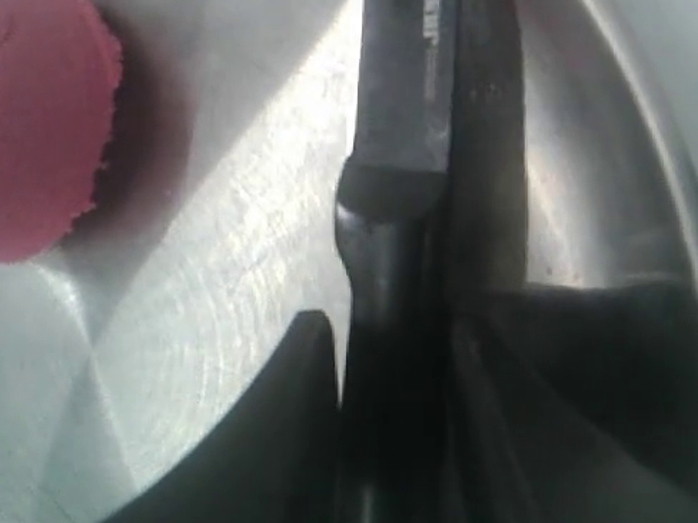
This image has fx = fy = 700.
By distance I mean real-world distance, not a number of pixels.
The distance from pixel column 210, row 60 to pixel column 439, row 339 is 8 centimetres.
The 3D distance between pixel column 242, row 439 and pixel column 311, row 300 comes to 6 centimetres.
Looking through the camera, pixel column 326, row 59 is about 13 centimetres away.
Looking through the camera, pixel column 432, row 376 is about 11 centimetres away.
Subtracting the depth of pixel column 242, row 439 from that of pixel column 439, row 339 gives 2 centimetres.
